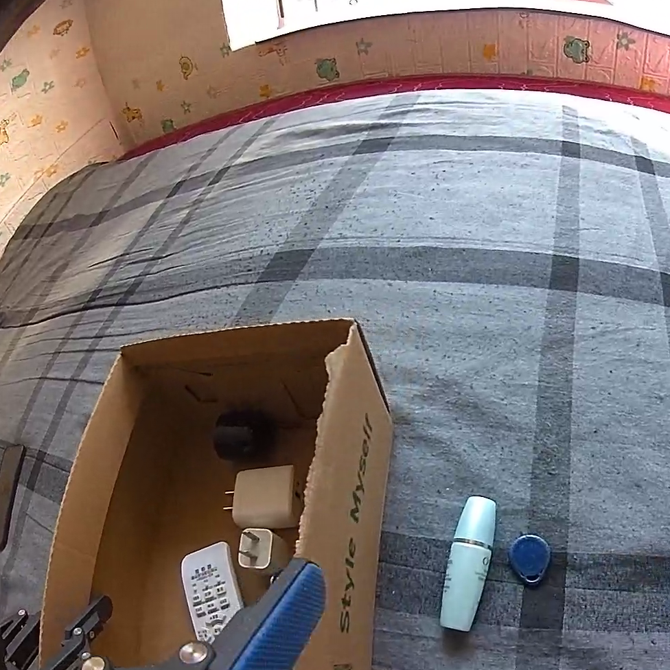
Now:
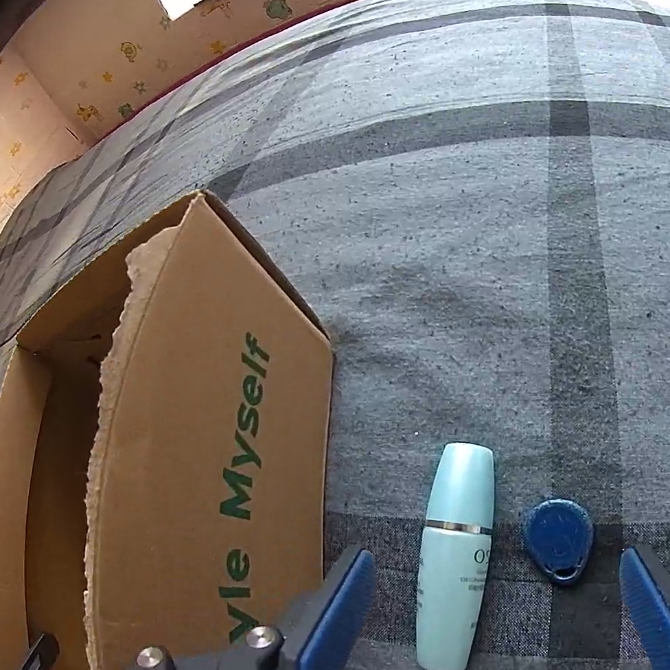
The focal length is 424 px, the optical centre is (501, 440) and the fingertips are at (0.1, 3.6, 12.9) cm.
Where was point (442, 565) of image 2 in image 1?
[465, 564]
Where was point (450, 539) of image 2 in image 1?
[471, 550]
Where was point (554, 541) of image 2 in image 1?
[527, 559]
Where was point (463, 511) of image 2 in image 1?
[478, 535]
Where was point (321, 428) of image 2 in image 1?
[384, 478]
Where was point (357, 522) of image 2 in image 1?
[404, 539]
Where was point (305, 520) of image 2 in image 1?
[375, 533]
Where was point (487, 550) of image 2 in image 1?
[488, 560]
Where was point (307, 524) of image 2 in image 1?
[375, 535]
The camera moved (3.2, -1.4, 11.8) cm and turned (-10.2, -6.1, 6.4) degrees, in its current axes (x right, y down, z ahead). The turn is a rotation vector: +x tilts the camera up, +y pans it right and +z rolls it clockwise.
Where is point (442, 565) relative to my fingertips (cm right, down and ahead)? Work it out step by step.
Same point in image 1: (465, 564)
Lens distortion: small
Corrected for the turn = (465, 564) rotated by (10.2, 6.1, -6.4) degrees = (520, 486)
Parallax in y = 486 - 565 = -79 px
Pixels from centre = 486 - 440 = 46 px
Depth = (focal length · move down - pixels from centre · move ahead) / parallax = (424 · (-1.4) - 46 · 11.8) / (-79) = (-593.6 - 542.8) / (-79) = -1136.4 / (-79) = 14.4 cm
Right of the camera ≈ -2.1 cm
Down from the camera ≈ 4.4 cm
From the fingertips = (right, down, depth) - fingertips = (-2.1, 4.4, 14.4) - (0.1, 3.6, 12.9) = (-2.2, 0.8, 1.5) cm
Between the fingers? maybe
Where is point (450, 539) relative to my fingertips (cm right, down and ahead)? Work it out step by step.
Same point in image 1: (471, 550)
Lens distortion: small
Corrected for the turn = (471, 550) rotated by (10.2, 6.1, -6.4) degrees = (524, 472)
Parallax in x = 524 - 450 = 74 px
Pixels from centre = 524 - 501 = 23 px
Depth = (focal length · move right - pixels from centre · move ahead) / parallax = (424 · 3.2 - 23 · 11.8) / 74 = (1356.8 - 271.4) / 74 = 1085.4 / 74 = 14.7 cm
Right of the camera = (x - centre x) · depth / focal length = (450 - 501) · 14.7 / 424 = -1.8 cm
Down from the camera = (y - centre y) · depth / focal length = (539 - 440) · 14.7 / 424 = 3.4 cm
From the fingertips = (right, down, depth) - fingertips = (-1.8, 3.4, 14.7) - (0.1, 3.6, 12.9) = (-1.9, -0.2, 1.8) cm
Between the fingers? no
